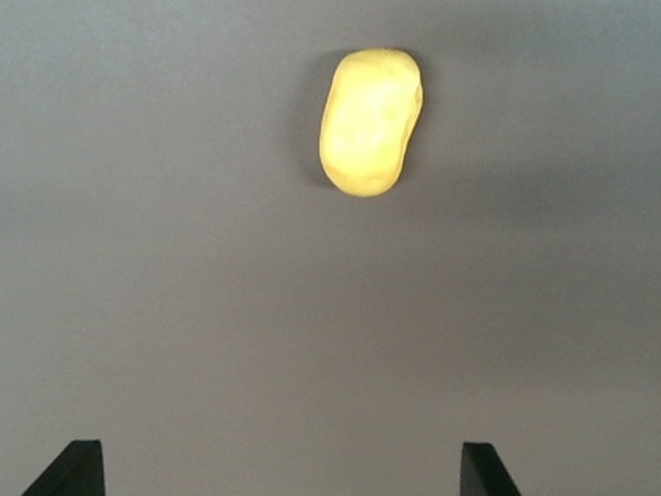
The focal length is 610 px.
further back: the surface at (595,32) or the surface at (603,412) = the surface at (603,412)
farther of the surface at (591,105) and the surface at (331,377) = the surface at (331,377)
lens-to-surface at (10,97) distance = 15.4 inches
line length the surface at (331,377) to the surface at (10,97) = 11.8 inches
